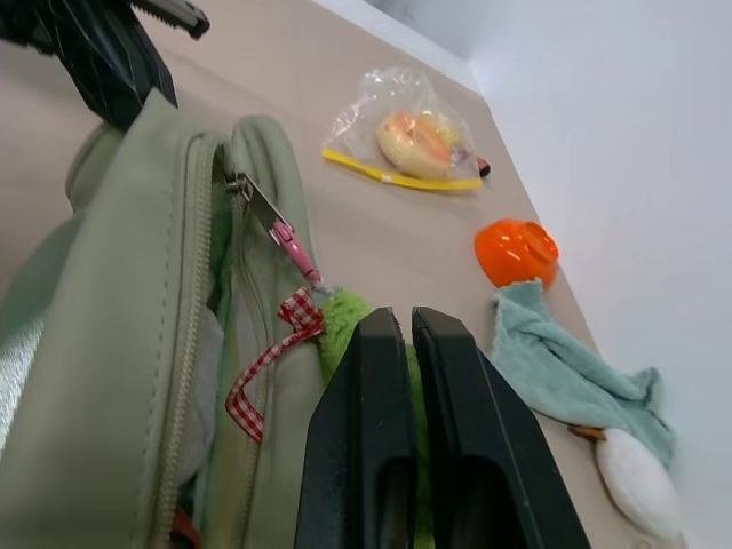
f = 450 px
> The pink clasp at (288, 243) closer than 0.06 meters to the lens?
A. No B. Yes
A
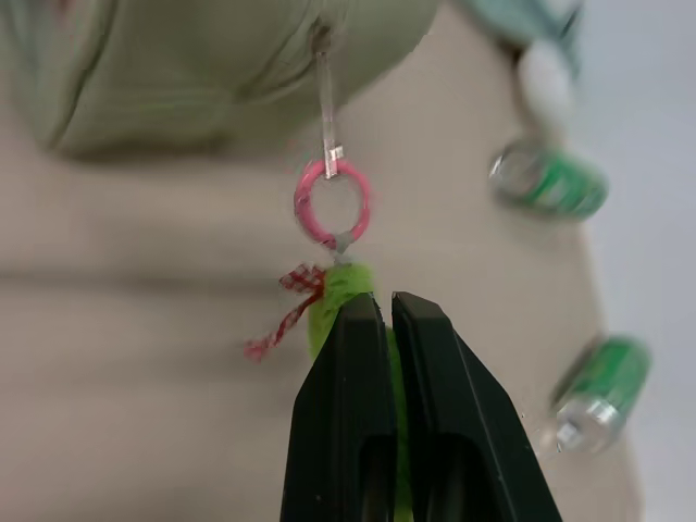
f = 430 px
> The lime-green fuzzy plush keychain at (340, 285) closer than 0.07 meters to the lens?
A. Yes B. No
B
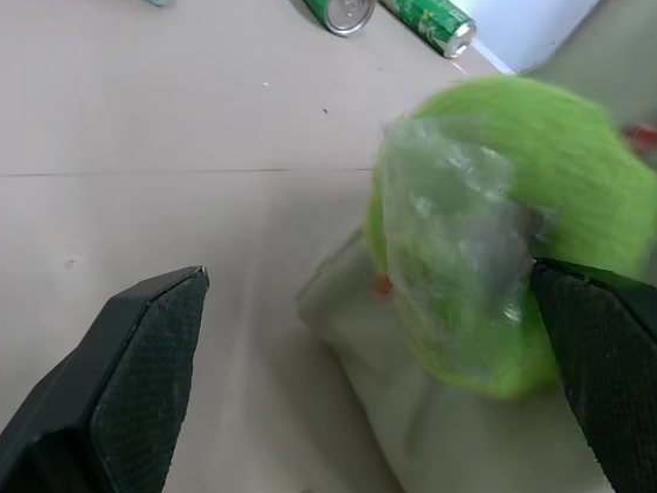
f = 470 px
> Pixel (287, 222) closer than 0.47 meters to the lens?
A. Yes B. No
A
